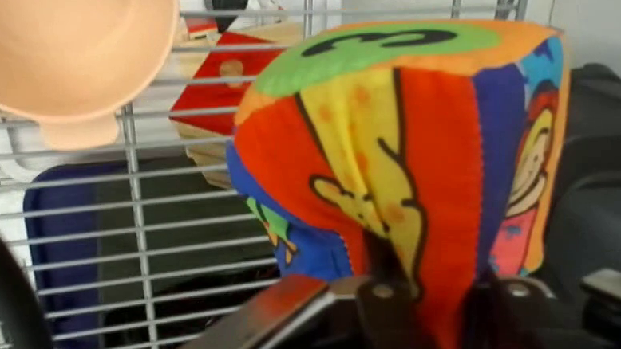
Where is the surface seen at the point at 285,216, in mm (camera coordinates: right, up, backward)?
(-7, -12, -160)

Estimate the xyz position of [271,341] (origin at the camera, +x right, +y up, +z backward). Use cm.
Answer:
(-0.7, -3.1, -10.8)

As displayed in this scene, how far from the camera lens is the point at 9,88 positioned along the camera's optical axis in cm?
29.1

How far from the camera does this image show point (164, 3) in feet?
0.978

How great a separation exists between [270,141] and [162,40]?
0.169m

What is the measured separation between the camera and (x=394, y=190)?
136 millimetres

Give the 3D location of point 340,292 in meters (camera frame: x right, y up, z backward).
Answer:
(0.007, -0.026, -0.128)

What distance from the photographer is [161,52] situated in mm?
292

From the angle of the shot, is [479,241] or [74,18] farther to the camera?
[74,18]

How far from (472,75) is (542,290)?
5.1cm

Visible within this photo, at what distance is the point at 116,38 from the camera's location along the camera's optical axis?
31.4 centimetres

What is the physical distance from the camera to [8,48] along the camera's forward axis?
12.00 inches

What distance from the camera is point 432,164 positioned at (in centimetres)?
13.1

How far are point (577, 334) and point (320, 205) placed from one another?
6.9 centimetres

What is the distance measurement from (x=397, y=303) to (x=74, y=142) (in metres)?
0.228

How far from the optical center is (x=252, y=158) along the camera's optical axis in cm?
15.6

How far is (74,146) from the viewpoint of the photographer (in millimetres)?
300

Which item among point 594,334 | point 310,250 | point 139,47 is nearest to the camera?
point 594,334

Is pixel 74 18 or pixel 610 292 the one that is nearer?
pixel 610 292

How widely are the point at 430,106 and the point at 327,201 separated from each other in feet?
0.124

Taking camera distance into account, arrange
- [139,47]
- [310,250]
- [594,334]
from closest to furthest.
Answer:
1. [594,334]
2. [310,250]
3. [139,47]

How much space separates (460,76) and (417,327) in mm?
54

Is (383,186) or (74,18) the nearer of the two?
(383,186)
